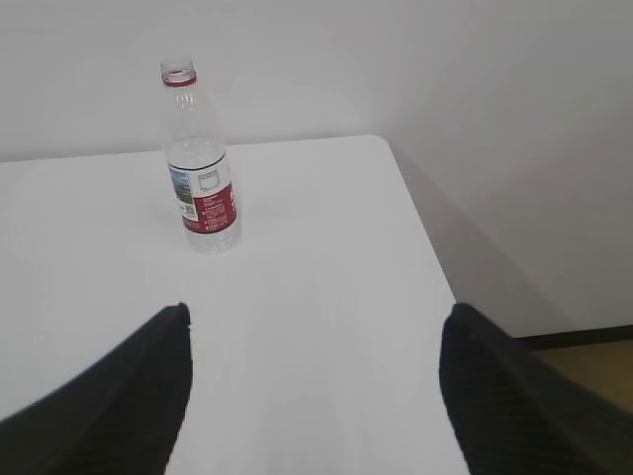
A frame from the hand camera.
From the lens, the spot at pixel (601, 227) is about 0.983 m away.
The range from the camera to the spot at pixel (6, 15) is 0.594 m.
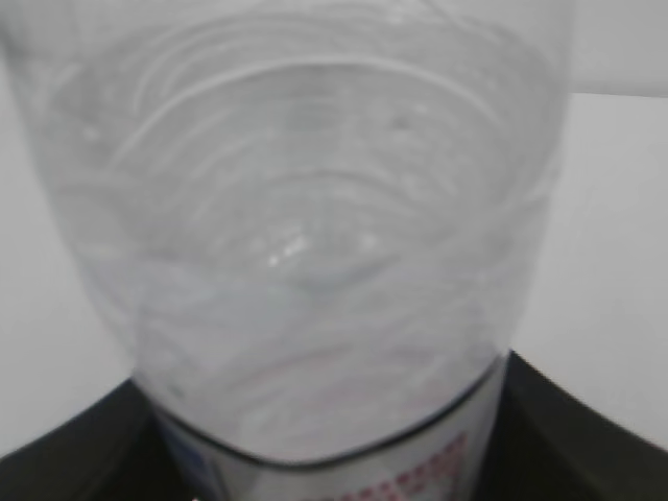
From the lens, the spot at pixel (607, 278) is about 0.251 m away.
The range from the camera to the spot at pixel (561, 347) is 0.223 m.
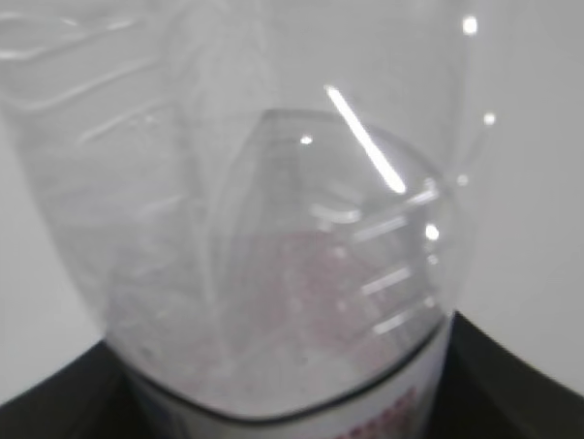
From the lens, the spot at pixel (42, 293) is about 0.390 m away.
The range from the camera to the spot at pixel (69, 318) is 0.432 m.
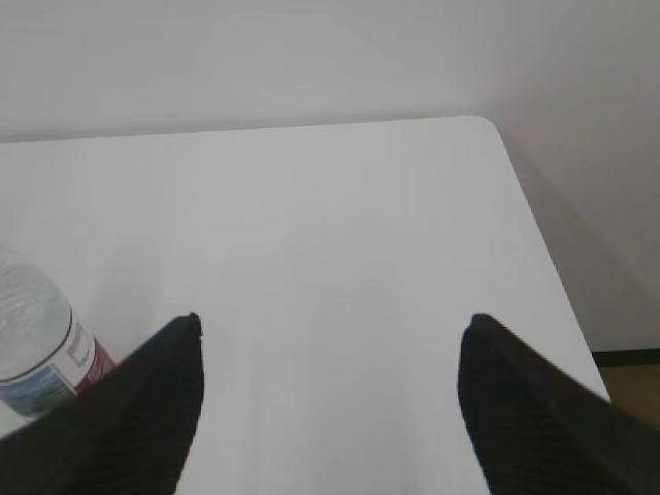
From the lens, the spot at pixel (234, 311) is about 0.445 m away.
The range from the camera to the spot at pixel (401, 200) is 0.527 m.
